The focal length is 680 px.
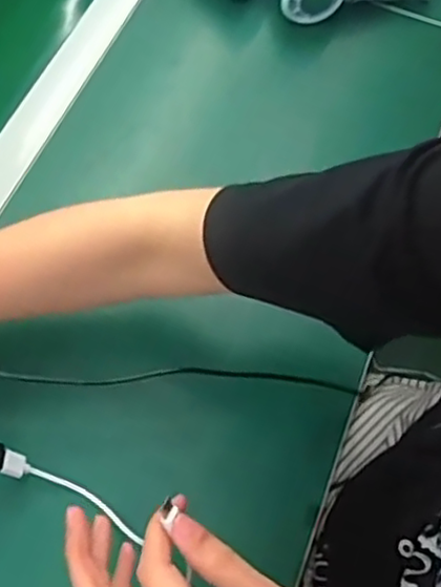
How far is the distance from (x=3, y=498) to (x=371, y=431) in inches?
13.35

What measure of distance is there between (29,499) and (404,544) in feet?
0.901

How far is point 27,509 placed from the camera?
0.452 meters

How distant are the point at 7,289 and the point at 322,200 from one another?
0.622ft

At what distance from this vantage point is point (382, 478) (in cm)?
56.6

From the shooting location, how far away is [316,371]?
490 millimetres

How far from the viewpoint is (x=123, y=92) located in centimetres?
56.1

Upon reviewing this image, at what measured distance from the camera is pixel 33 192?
55.0 cm

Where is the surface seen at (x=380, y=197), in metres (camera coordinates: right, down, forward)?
(0.070, -0.043, 0.307)

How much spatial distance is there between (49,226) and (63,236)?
11mm

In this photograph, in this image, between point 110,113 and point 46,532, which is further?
point 110,113

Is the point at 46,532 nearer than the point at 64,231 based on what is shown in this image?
No

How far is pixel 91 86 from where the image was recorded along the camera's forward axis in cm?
55.7

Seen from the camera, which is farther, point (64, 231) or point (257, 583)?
point (64, 231)

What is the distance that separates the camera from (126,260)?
395 mm

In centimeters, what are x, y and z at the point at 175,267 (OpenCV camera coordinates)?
(-2.7, -1.6, 39.8)

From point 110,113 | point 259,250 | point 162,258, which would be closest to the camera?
point 259,250

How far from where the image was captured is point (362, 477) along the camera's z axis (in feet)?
1.884

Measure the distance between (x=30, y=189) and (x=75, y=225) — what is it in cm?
18.0

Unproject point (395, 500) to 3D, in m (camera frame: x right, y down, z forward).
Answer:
(0.131, 0.156, 0.551)

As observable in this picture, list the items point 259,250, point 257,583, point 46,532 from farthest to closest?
point 46,532 > point 259,250 > point 257,583

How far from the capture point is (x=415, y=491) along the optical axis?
1.788 feet

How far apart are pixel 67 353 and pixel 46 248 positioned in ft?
0.341
